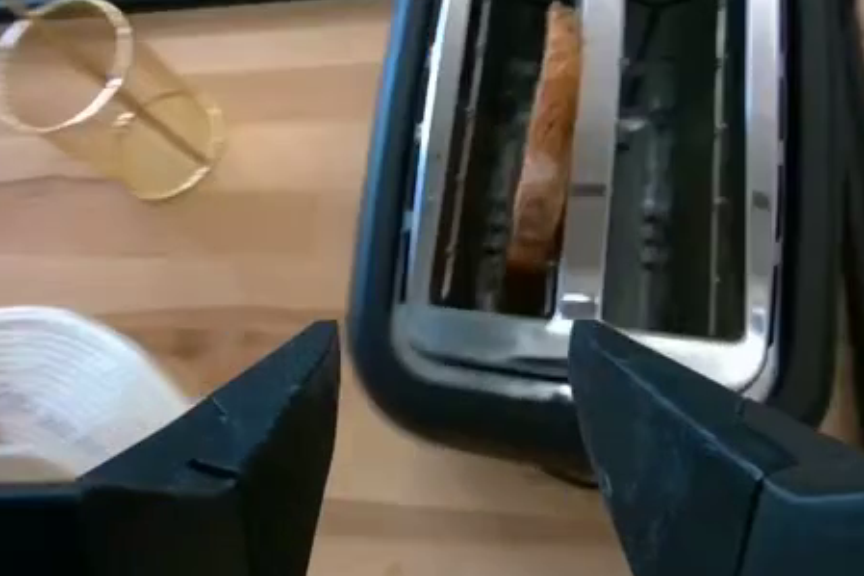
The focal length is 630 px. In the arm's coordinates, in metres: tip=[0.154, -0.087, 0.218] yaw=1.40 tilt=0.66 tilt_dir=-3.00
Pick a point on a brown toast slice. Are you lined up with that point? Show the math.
Brown toast slice: at (539, 133)
Going straight down, the gripper lands at: (509, 380)
Gap right in the image ≈ 0.011 m
Gap up in the image ≈ 0.070 m
Image right, in the arm's axes = (cos(yaw), sin(yaw)) = (cos(1.40), sin(1.40)) = (0.170, 0.985)
Image up, in the arm's axes = (-sin(yaw), cos(yaw)) = (-0.985, 0.170)
Move = gap right × image right + gap up × image up = 0.011 × (0.170, 0.985) + 0.070 × (-0.985, 0.170) = (-0.067, 0.023) m
Goal = tip + move = (0.154, -0.087) + (-0.067, 0.023) = (0.087, -0.064) m
Distance to move = √((-0.067)² + 0.023²) = 0.071 m
Lined up (within 0.02 m)? 0.071 ≥ 0.02, so no
